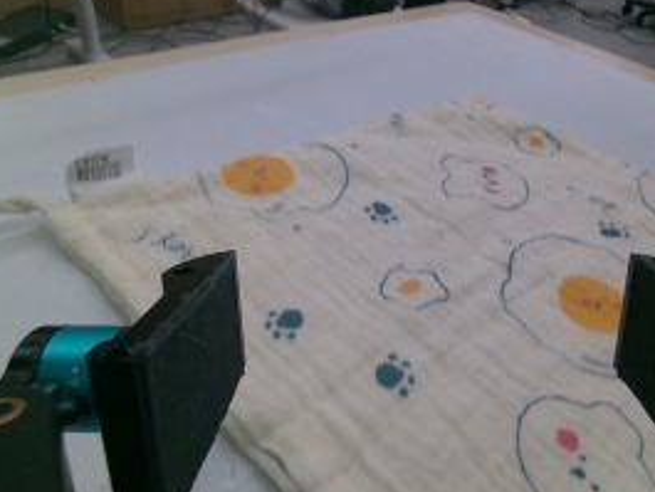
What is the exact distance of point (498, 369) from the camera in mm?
192

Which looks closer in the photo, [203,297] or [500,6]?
[203,297]

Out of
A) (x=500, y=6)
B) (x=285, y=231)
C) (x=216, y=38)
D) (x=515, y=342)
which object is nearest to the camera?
(x=515, y=342)

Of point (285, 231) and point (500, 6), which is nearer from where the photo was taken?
point (285, 231)

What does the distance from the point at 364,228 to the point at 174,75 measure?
0.201 m

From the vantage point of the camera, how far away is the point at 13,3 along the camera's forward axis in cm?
206.3

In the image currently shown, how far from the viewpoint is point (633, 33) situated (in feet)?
9.306

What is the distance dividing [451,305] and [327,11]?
92.89 inches

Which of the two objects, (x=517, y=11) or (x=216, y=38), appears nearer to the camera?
(x=216, y=38)

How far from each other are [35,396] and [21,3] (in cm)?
244.2

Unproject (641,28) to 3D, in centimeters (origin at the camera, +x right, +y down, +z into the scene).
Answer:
(181.1, -125.7, 293.9)

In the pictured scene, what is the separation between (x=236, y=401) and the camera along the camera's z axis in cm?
17.7

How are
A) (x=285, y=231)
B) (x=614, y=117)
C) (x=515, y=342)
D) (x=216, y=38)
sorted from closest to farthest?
(x=515, y=342)
(x=285, y=231)
(x=614, y=117)
(x=216, y=38)

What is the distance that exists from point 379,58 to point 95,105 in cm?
21.6

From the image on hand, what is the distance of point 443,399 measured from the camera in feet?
0.594

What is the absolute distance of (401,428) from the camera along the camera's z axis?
0.564ft

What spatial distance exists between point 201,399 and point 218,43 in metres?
0.414

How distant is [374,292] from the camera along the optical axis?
22.1cm

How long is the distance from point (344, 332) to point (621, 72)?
1.352 feet

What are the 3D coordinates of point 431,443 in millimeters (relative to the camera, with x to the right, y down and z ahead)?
(34, 64, 168)

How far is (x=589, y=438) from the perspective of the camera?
17.1 centimetres

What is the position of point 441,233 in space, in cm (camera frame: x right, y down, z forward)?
(5.5, -0.6, 25.5)

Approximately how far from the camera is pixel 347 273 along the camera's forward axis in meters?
0.229
